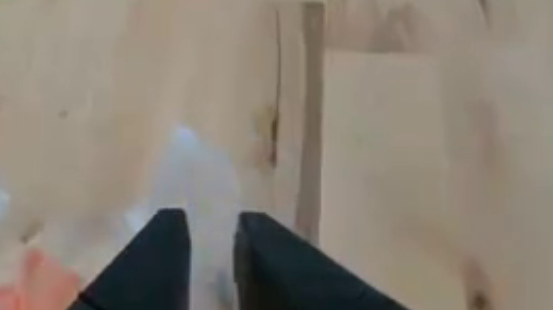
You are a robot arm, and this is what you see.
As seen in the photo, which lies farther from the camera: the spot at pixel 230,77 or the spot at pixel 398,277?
the spot at pixel 230,77

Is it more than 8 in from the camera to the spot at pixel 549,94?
yes

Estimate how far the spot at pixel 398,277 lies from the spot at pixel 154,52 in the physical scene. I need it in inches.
5.5 in

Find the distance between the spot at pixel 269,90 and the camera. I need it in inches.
11.3 in

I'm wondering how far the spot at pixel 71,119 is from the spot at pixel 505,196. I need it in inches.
6.5 in

